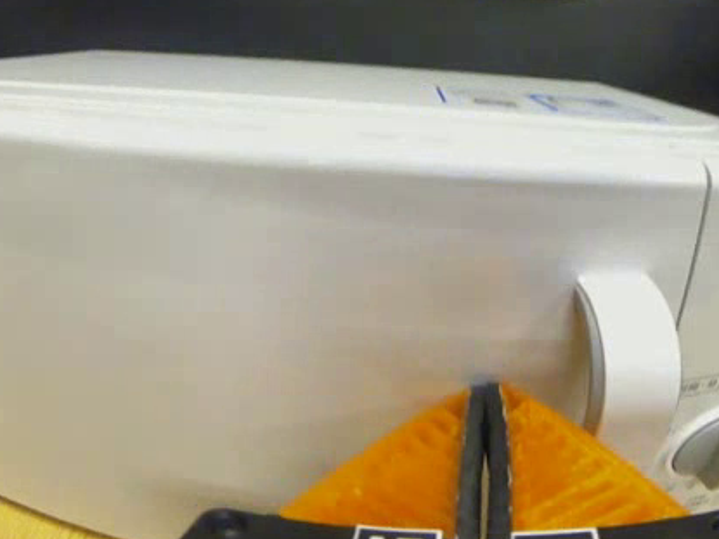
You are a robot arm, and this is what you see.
Figure out whether the spot at pixel (77,266) or the spot at pixel (123,11) is nearer the camera.
Answer:
the spot at pixel (77,266)
Figure out whether the spot at pixel (47,158) or the spot at pixel (168,500) is nearer the camera.
Answer:
the spot at pixel (47,158)
From where this photo was taken, how far away is the spot at pixel (101,203)?
Answer:
around 0.124 m
Looking at this photo, what's the depth of the spot at pixel (364,172)?
Answer:
around 0.115 m
